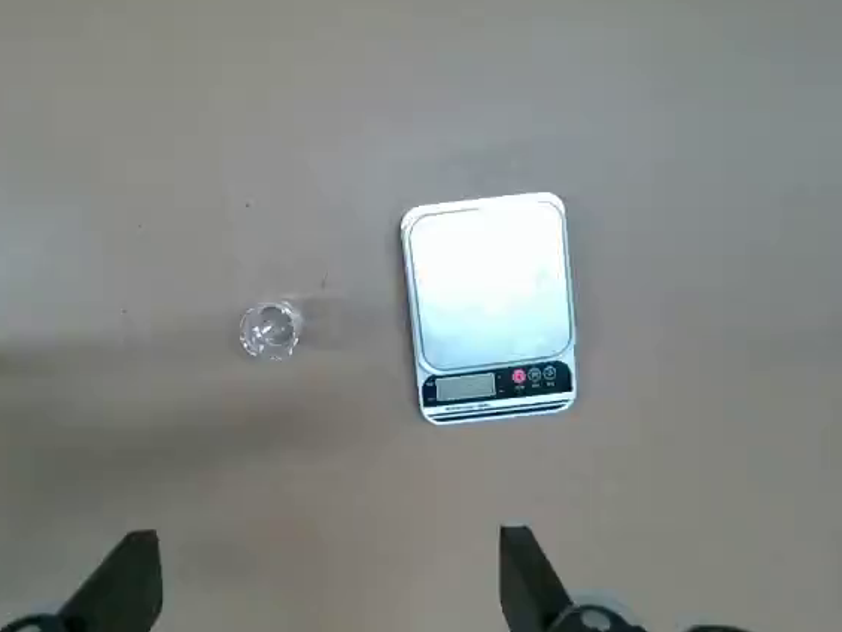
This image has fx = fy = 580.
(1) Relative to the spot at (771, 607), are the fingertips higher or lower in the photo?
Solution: higher
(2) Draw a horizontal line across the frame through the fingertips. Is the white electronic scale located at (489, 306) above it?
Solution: yes
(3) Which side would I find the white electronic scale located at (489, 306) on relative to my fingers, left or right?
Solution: right
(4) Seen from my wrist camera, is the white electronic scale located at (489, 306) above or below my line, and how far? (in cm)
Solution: 3.3 centimeters up
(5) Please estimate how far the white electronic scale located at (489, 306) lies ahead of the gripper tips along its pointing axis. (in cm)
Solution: approx. 36.6 centimeters
